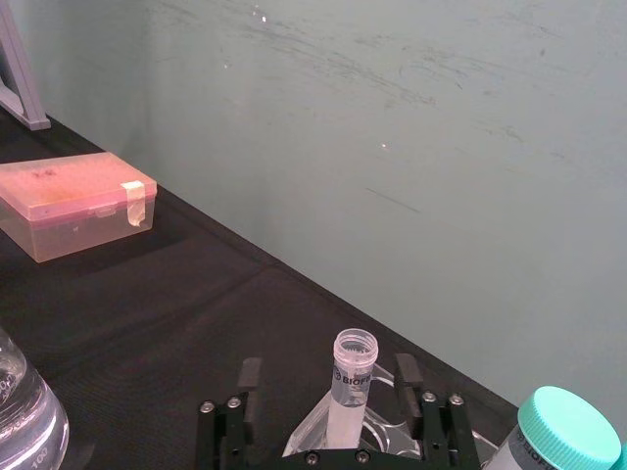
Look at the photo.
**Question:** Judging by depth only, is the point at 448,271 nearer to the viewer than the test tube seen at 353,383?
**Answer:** No

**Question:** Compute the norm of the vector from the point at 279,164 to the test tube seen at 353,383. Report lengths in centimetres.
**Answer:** Roughly 68.1 centimetres in a straight line.

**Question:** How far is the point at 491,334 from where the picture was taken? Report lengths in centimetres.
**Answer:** Around 68.5 centimetres.

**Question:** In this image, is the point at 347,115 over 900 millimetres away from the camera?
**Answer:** No

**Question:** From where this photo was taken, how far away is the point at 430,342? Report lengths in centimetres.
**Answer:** I'd estimate 75.9 centimetres.

